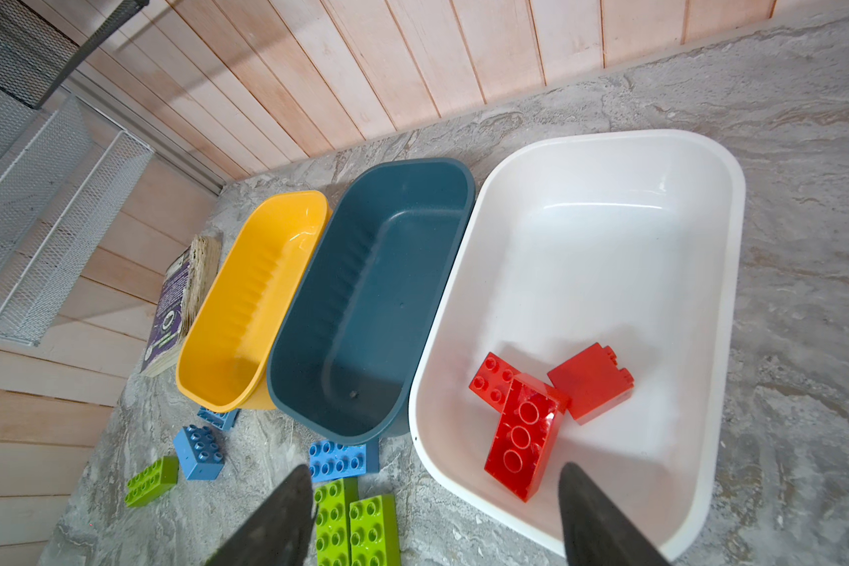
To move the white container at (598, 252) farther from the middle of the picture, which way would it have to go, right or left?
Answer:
right
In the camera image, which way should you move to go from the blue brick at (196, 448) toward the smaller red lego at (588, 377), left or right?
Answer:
right
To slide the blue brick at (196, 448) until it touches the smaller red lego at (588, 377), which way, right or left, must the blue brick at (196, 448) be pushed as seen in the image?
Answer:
right
